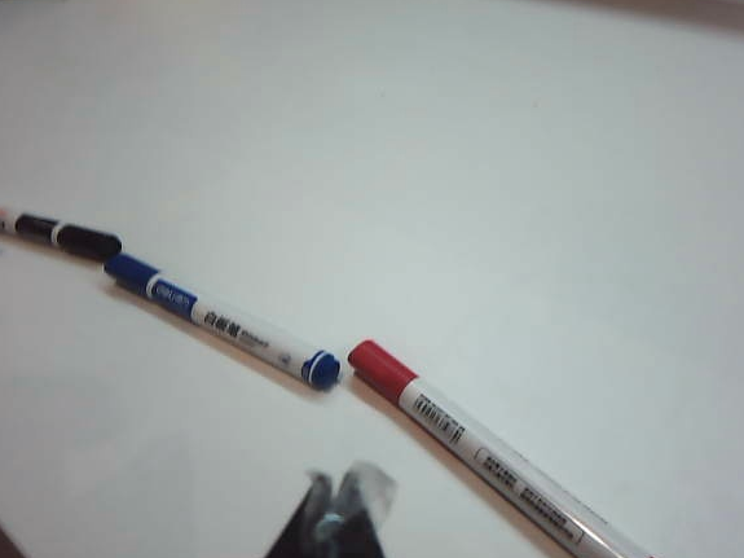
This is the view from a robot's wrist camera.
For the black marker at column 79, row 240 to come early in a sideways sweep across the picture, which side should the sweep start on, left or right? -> left
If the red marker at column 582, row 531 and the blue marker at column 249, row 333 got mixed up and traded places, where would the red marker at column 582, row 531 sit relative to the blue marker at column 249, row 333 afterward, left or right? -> left
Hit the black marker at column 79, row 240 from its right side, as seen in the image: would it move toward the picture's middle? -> no
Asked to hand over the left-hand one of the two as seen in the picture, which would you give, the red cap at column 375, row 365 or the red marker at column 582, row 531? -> the red cap
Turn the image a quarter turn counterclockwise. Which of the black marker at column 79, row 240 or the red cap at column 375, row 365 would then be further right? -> the red cap
